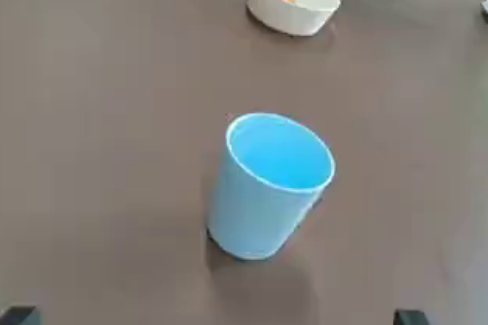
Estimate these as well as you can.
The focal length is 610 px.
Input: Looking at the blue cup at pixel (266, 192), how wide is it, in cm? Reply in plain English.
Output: roughly 6.5cm
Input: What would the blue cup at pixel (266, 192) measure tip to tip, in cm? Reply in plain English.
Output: Best guess, 10.3cm.
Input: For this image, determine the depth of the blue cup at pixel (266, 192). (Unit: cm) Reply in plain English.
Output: 37.2cm from the camera.
